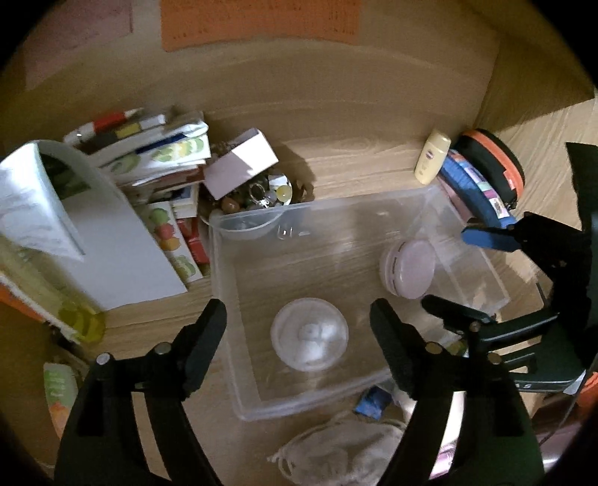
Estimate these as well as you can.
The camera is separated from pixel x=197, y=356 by 3.0 inches.
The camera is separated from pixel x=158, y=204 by 6.2 inches.
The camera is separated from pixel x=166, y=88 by 6.5 inches.
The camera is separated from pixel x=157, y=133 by 5.9 inches.
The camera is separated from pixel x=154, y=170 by 5.3 inches.
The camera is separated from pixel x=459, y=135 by 13.6 inches.
